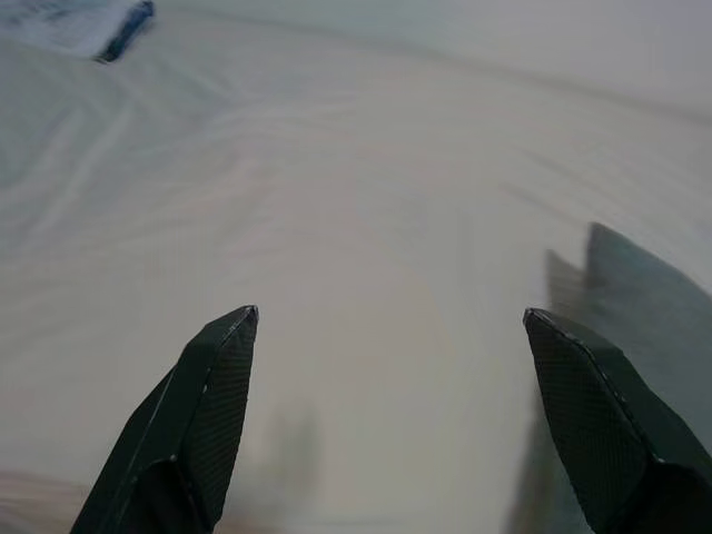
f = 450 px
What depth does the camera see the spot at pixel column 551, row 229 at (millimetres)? 584
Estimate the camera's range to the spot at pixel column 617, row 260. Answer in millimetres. 430
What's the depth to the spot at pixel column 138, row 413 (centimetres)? 7.5
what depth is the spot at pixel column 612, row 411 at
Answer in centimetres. 7.5
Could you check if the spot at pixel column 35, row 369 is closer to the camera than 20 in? yes
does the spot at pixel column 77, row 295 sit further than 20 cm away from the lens yes
